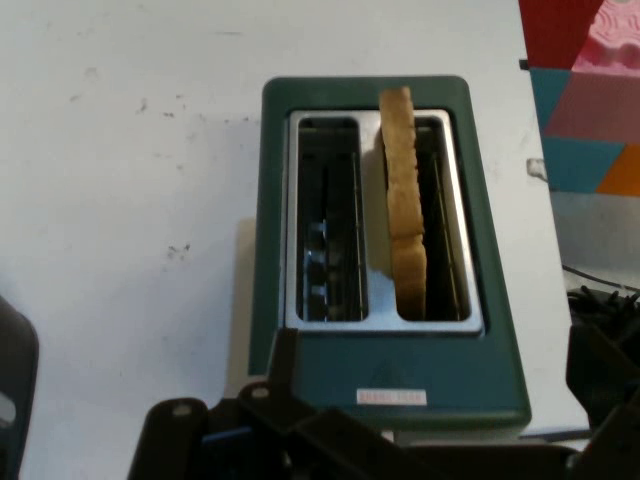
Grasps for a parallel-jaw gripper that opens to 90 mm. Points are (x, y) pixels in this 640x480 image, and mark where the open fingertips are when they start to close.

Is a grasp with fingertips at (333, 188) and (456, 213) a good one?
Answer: Yes

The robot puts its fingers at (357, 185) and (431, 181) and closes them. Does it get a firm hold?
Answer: Yes

